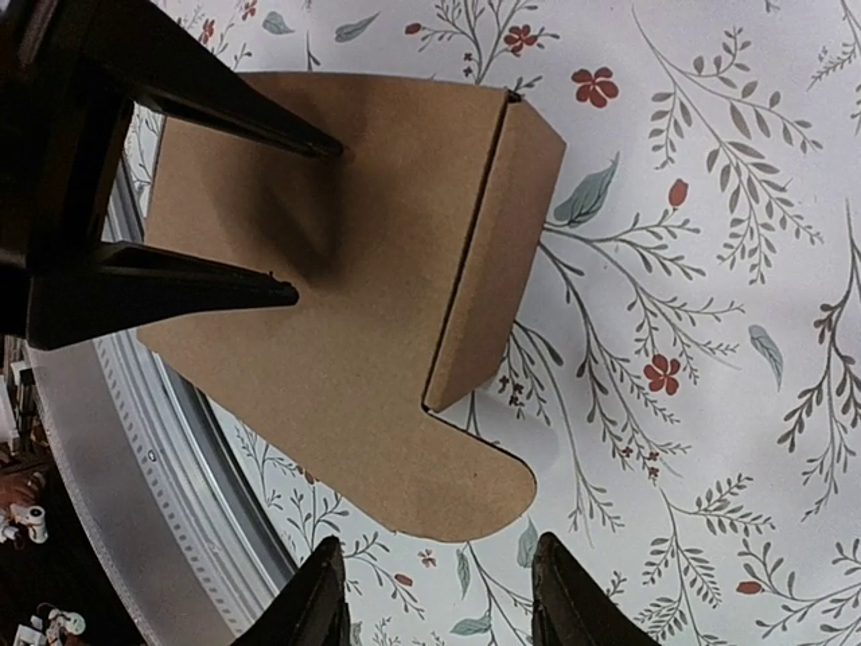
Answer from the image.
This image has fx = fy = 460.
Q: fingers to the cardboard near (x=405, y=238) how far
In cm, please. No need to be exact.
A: About 8 cm
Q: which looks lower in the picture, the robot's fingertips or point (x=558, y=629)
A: Point (x=558, y=629)
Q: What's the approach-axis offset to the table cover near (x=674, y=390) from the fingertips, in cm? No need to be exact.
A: About 6 cm
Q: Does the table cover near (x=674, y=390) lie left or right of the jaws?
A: Right
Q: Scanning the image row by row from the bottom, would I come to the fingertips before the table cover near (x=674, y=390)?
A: Yes
